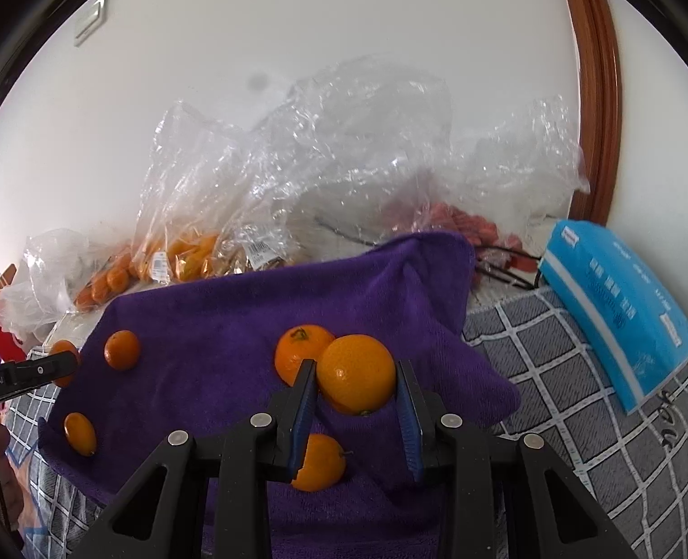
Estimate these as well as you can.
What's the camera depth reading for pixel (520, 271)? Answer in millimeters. 231 mm
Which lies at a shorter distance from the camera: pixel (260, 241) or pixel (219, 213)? Pixel (260, 241)
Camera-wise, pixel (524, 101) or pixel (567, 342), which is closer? Pixel (567, 342)
